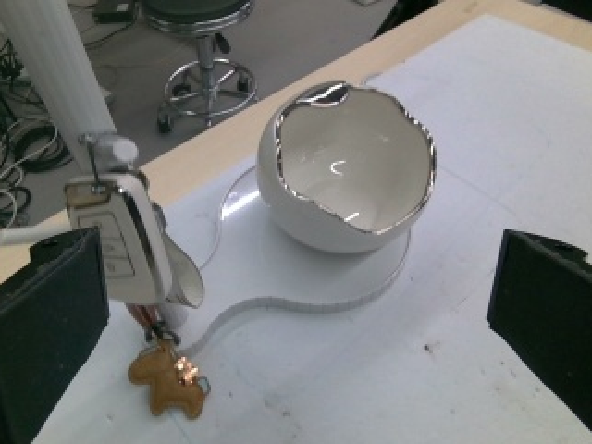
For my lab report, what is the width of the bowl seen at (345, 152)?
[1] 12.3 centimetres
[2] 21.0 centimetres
[1]
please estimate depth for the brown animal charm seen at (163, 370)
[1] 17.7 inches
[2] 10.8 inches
[2]
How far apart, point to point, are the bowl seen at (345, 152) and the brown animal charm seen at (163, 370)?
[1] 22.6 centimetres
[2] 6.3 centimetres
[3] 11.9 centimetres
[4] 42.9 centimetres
[1]
